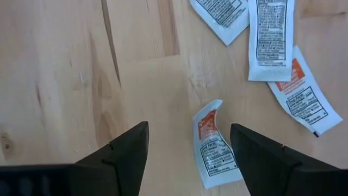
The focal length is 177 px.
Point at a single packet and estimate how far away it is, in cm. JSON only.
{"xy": [215, 147], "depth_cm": 12.7}
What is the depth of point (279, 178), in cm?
6.5
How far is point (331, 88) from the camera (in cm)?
12.8
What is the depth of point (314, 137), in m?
0.130
